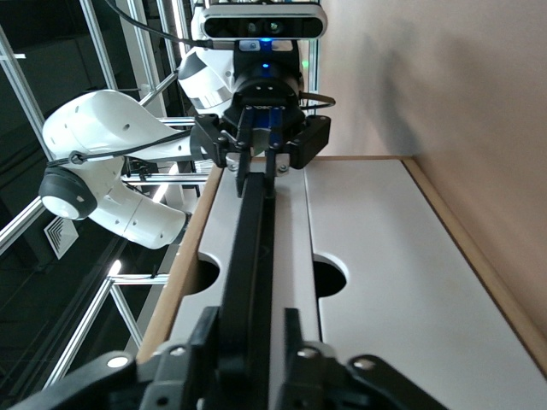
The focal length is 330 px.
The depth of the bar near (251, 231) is 0.196 meters.
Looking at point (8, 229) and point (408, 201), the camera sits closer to point (408, 201).
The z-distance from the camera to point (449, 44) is 0.255 meters.
